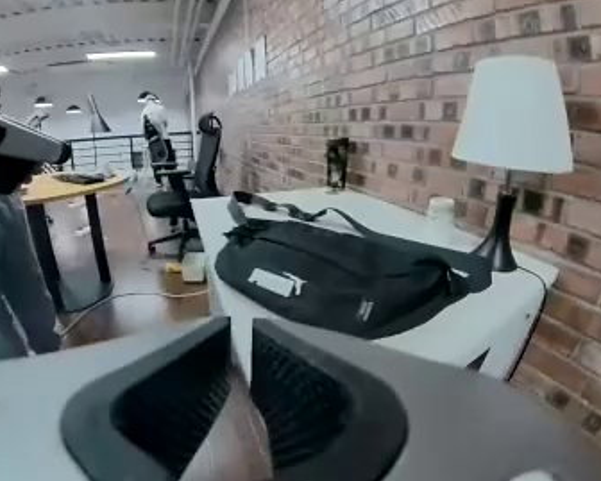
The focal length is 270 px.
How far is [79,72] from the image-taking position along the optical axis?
2983 millimetres

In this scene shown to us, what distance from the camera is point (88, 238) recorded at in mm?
2116

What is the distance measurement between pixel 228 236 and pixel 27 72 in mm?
5580

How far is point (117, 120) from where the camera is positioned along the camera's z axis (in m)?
3.62

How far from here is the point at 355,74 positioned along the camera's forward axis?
87.3 cm

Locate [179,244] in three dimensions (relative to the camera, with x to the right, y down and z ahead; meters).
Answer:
(-1.032, 0.055, 2.192)

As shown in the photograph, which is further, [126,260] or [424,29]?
[126,260]

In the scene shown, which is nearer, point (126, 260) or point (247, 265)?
point (247, 265)

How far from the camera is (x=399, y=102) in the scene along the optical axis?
74.4cm

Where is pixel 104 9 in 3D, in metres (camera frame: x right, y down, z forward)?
(-2.644, -3.194, 2.264)

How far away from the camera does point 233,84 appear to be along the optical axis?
2315mm

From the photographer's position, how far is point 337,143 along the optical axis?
0.94 m

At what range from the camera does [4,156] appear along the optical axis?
153 millimetres

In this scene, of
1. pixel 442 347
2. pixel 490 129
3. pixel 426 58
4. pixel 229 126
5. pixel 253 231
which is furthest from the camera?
pixel 229 126

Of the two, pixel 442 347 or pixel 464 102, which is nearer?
pixel 442 347

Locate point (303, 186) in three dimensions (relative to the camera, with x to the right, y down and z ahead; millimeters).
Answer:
(18, -277, 1397)

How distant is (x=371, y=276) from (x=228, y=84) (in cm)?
285.7

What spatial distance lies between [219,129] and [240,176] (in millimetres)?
766

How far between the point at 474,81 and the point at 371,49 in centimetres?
52.1

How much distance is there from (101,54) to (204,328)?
5089mm

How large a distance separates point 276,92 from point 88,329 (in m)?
1.76

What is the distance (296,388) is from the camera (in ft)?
0.30

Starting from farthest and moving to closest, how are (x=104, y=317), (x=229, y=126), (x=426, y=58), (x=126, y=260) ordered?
(x=229, y=126), (x=126, y=260), (x=104, y=317), (x=426, y=58)
